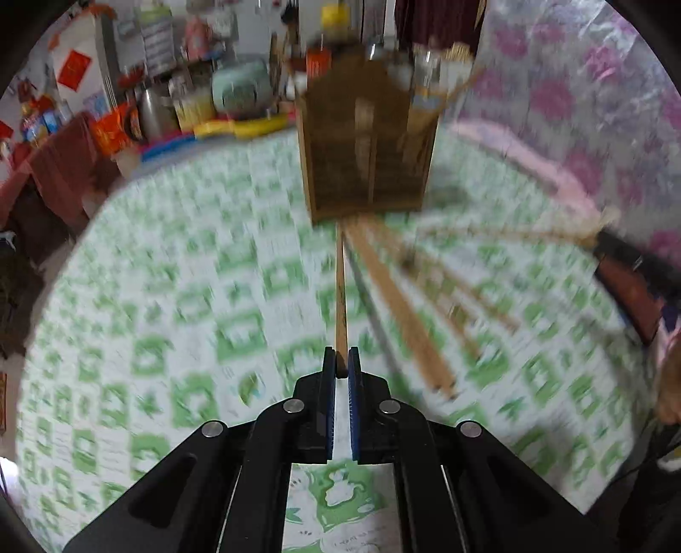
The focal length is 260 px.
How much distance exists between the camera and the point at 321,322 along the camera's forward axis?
0.215 m

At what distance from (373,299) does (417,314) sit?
4.1 centimetres

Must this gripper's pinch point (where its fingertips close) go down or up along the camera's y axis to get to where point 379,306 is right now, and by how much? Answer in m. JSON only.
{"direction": "up", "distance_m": 0.021}

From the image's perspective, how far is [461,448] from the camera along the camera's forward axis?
0.061m

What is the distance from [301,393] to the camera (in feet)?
0.300

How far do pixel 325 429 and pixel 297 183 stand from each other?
1.193 feet

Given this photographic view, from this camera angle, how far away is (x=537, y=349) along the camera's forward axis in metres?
0.192

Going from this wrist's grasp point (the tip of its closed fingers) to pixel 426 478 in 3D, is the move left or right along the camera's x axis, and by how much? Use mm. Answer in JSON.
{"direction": "right", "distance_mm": 21}

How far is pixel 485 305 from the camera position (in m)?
0.226

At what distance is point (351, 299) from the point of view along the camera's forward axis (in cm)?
23.1

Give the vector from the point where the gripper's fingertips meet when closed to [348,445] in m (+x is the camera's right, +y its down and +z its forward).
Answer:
(0.005, 0.068, 0.021)

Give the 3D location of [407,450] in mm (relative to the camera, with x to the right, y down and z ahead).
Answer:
(18, 44, 61)

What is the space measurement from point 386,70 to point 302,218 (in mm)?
212

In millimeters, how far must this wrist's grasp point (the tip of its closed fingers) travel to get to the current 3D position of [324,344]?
73

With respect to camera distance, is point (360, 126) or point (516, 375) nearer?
point (516, 375)

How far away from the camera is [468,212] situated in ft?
1.057

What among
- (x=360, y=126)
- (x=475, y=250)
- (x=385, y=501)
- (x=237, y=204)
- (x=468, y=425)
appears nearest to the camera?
(x=468, y=425)

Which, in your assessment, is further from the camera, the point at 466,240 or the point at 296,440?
the point at 466,240

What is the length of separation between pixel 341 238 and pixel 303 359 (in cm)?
14.3

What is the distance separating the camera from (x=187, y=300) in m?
0.225

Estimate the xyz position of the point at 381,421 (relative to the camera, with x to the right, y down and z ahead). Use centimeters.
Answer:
(1.3, 4.3, 7.7)

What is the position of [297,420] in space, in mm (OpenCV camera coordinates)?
(-14, 41, 74)

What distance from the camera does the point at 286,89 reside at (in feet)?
2.349

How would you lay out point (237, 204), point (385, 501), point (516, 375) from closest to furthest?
point (385, 501) < point (516, 375) < point (237, 204)

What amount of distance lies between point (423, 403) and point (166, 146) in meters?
1.005

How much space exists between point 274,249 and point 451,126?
595 millimetres

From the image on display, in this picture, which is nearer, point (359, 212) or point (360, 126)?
point (360, 126)
